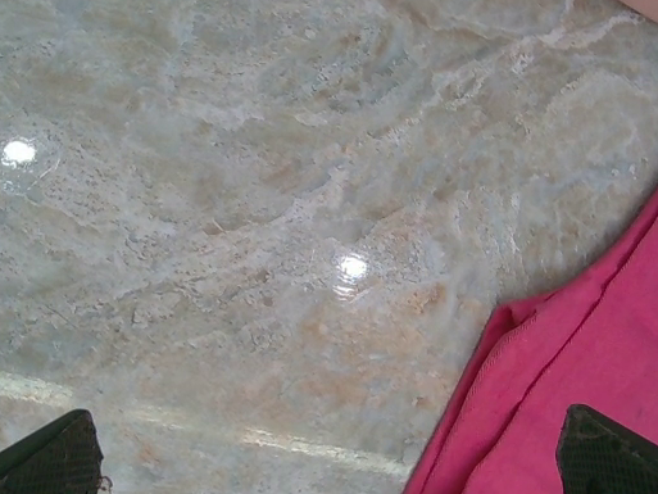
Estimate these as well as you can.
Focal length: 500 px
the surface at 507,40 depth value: 12 in
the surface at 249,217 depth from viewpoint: 10 in
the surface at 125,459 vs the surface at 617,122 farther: the surface at 617,122
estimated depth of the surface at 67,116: 9 in
